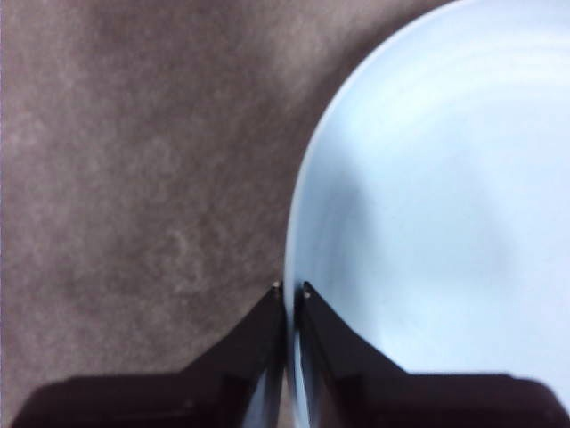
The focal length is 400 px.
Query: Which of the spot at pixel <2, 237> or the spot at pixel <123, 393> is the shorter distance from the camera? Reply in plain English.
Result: For the spot at pixel <2, 237> versus the spot at pixel <123, 393>, closer to the camera is the spot at pixel <123, 393>.
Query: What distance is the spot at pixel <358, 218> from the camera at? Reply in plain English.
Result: The camera sees the spot at pixel <358, 218> at a depth of 14.8 cm.
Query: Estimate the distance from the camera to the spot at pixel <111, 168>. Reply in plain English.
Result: The distance between the lens and the spot at pixel <111, 168> is 15.0 cm.
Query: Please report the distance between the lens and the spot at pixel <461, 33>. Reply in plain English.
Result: Measured from the camera, the spot at pixel <461, 33> is 14.2 cm away.
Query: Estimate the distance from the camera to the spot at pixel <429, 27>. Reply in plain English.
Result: The spot at pixel <429, 27> has a depth from the camera of 13.9 cm.
